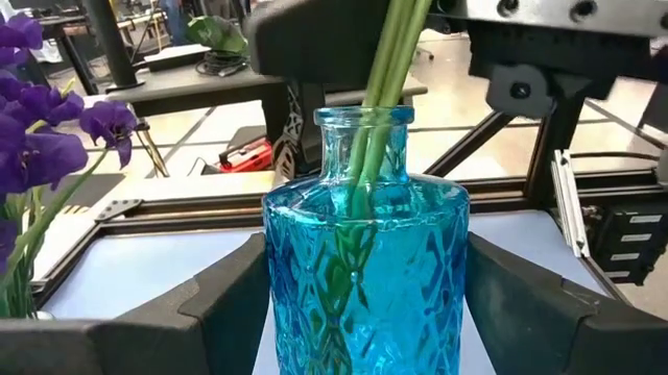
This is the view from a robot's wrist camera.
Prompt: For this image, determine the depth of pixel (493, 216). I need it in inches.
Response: 21.3 in.

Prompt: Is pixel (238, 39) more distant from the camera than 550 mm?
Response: yes

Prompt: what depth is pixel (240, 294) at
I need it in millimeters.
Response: The depth is 75 mm.

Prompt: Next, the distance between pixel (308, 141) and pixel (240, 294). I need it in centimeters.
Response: Best guess: 39.8 cm.

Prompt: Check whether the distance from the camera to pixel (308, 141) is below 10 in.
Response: no

